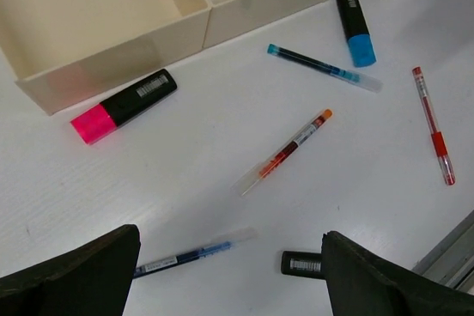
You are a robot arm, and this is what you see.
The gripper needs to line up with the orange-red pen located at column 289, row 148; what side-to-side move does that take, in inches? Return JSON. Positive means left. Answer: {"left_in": -2.2}
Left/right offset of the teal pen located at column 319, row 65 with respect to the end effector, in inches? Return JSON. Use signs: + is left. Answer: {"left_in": -3.5}
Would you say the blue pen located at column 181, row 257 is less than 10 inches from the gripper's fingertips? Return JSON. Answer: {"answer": true}
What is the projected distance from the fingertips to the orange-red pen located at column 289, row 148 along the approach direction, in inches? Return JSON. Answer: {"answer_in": 7.3}
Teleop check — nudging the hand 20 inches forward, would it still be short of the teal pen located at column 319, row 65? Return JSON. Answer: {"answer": false}
